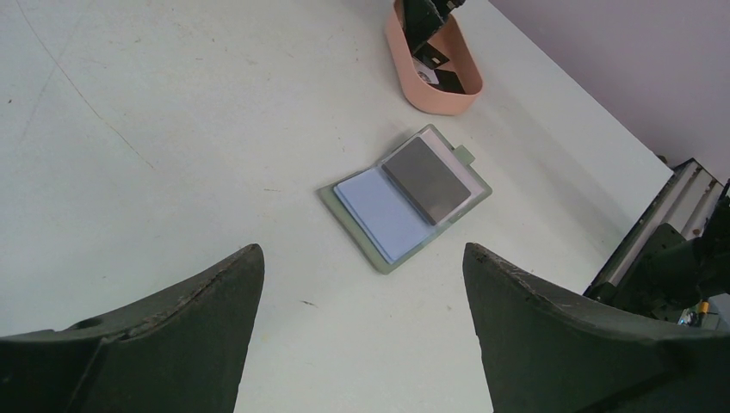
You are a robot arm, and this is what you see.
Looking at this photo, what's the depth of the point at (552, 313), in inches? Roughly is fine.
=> 3 inches
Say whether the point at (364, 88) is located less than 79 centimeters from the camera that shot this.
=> yes
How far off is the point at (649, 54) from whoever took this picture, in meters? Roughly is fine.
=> 0.60 meters
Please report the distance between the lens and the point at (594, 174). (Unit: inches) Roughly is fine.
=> 21 inches
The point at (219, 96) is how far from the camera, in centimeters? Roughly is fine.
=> 39 centimeters
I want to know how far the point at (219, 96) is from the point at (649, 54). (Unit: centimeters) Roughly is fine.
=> 67 centimeters
